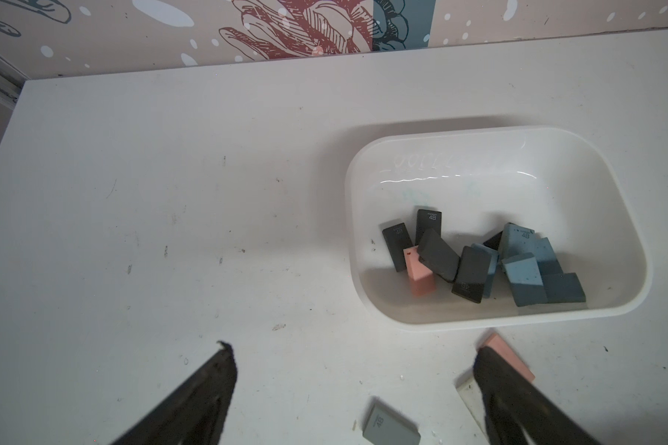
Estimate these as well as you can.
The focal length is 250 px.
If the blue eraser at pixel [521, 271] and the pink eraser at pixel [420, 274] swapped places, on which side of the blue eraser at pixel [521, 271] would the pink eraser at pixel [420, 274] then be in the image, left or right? right
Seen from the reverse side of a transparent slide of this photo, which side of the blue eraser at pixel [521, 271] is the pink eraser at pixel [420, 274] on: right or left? right
